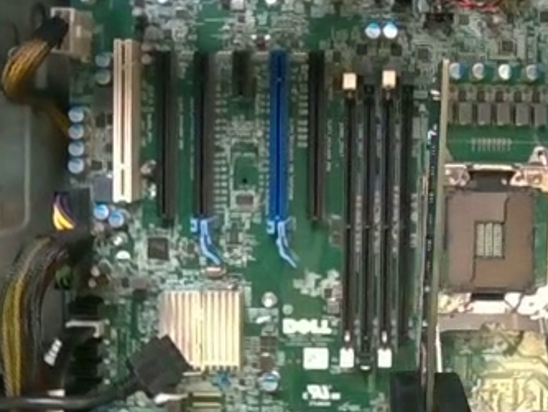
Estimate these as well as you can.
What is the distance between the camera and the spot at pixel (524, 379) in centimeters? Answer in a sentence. Along the camera's viewing axis, the spot at pixel (524, 379) is 35.5cm out.
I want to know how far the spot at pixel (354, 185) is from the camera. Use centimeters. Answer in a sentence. The spot at pixel (354, 185) has a depth from the camera of 35.4cm.
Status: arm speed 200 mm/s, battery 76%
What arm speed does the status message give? 200 mm/s
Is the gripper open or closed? The photo doesn't show the gripper clearly enough to tell whether it is open or closed.
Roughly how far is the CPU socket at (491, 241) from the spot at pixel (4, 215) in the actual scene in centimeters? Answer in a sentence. Between the CPU socket at (491, 241) and the spot at pixel (4, 215), the distance is 24.8cm.
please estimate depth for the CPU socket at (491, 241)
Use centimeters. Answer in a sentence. The camera is separated from the CPU socket at (491, 241) by 34.8cm.
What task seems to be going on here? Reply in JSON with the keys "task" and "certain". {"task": "working on or inspecting the inside of a computer", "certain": false}
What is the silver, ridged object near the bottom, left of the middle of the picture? A metal heatsink
